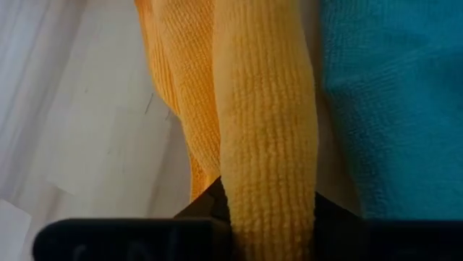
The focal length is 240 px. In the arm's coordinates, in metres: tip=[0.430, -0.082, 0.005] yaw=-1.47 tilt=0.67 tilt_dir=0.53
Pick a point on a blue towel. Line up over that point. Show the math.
Blue towel: at (393, 39)
Going straight down, the gripper lands at: (255, 173)
Offset right in the picture ≈ 0.063 m
Offset up in the picture ≈ 0.054 m
Picture right, in the arm's axes = (cos(yaw), sin(yaw)) = (cos(-1.47), sin(-1.47)) = (0.101, -0.995)
Picture up, in the arm's axes = (-sin(yaw), cos(yaw)) = (0.995, 0.101)
Move = offset right * picture right + offset up * picture up = 0.063 * (0.101, -0.995) + 0.054 * (0.995, 0.101) = (0.060, -0.057) m
New position = tip + move = (0.430, -0.082) + (0.060, -0.057) = (0.490, -0.139) m
Length of the move = sqrt(0.060^2 + (-0.057)^2) = 0.083 m
Lined up already (within 0.02 m)? 0.083 >= 0.02, so no
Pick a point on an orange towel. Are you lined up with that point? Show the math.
Orange towel: at (228, 61)
Going straight down, the gripper lands at: (255, 173)
Offset right in the picture ≈ 0.001 m
Offset up in the picture ≈ 0.033 m
Picture right, in the arm's axes = (cos(yaw), sin(yaw)) = (cos(-1.47), sin(-1.47)) = (0.101, -0.995)
Picture up, in the arm's axes = (-sin(yaw), cos(yaw)) = (0.995, 0.101)
Move = offset right * picture right + offset up * picture up = 0.001 * (0.101, -0.995) + 0.033 * (0.995, 0.101) = (0.033, 0.002) m
New position = tip + move = (0.430, -0.082) + (0.033, 0.002) = (0.463, -0.080) m
Length of the move = sqrt(0.033^2 + 0.002^2) = 0.033 m
Lined up (within 0.02 m)? 0.033 >= 0.02, so no
